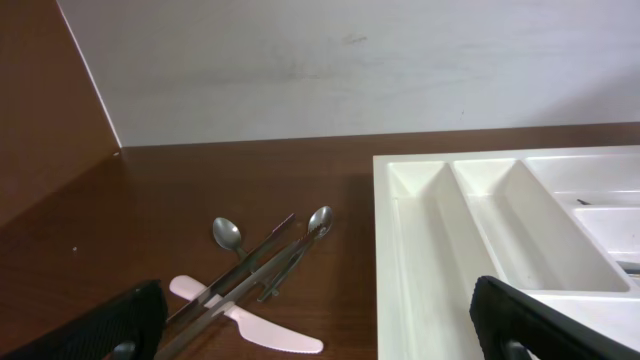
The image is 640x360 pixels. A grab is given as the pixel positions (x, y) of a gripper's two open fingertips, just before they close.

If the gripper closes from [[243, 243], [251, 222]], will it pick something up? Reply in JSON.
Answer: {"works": false, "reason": "slips"}

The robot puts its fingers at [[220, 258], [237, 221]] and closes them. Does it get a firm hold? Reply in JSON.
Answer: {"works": true}

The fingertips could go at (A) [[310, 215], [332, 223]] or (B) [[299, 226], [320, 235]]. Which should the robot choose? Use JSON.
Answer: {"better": "A", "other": "slips"}

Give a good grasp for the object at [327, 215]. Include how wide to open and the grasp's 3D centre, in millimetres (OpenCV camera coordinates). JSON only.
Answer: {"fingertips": [[309, 215], [332, 225]], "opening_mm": 36, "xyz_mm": [-1, 48, 396]}

